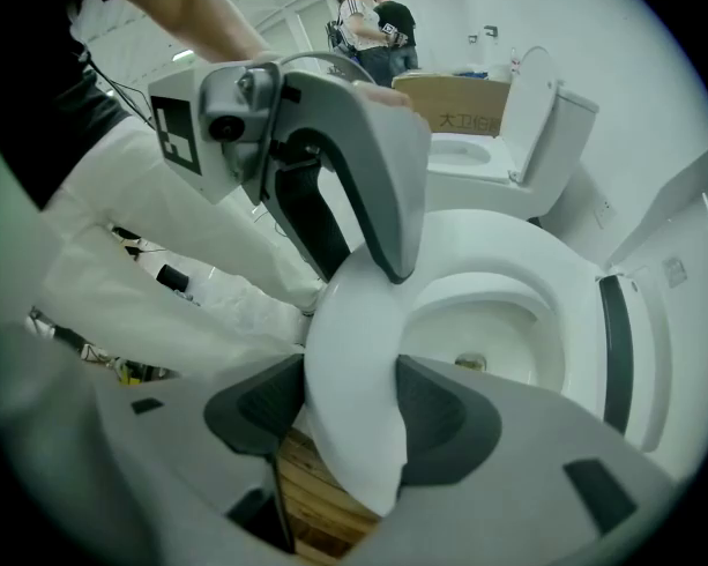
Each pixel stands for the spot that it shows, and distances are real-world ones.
Going straight from pixel x=209, y=168 to pixel x=408, y=243 covers 13.9 cm.
The distance from the camera to pixel x=358, y=232 is 93.3 cm.
Pixel x=345, y=314 sits 8.6 cm from the camera.
Pixel x=345, y=314 lies at a distance from pixel x=337, y=315 of about 0.4 cm.
The distance separating pixel x=358, y=232 and pixel x=277, y=381 is roughly 92.5 cm.
The distance from the camera to pixel x=243, y=125 comes out to 6.1 cm.
The depth of pixel x=277, y=381 is 6.8 cm.
